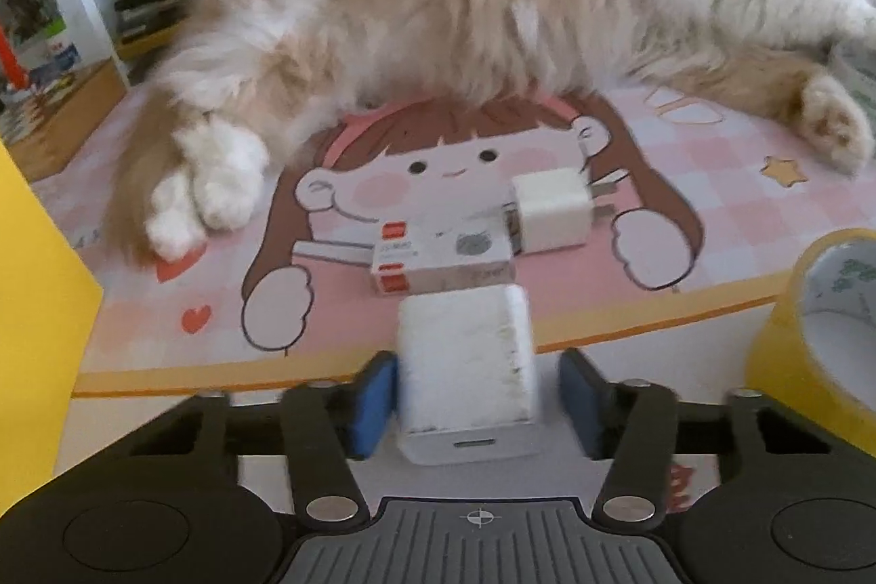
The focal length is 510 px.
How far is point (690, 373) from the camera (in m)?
0.158
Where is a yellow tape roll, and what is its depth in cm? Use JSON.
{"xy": [858, 286], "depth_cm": 14.7}
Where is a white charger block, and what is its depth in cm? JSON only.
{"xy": [467, 368], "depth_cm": 13.4}
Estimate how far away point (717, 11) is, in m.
0.260
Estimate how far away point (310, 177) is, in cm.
26.0
